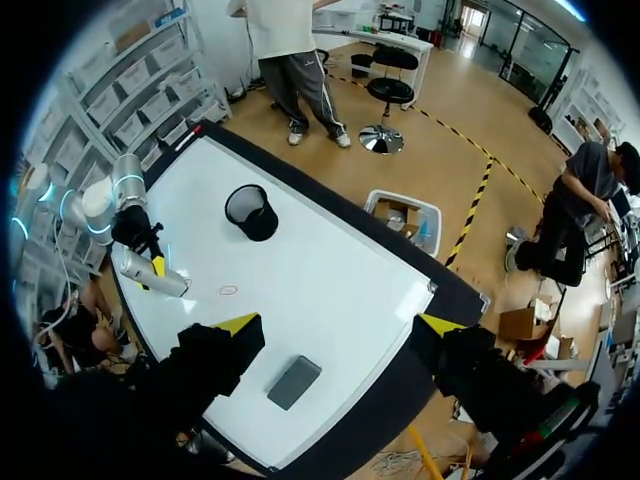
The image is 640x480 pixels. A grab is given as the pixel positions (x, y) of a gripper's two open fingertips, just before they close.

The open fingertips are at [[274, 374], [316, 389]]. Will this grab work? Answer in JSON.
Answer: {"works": true}

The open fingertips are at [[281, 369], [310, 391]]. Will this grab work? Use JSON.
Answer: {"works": true}

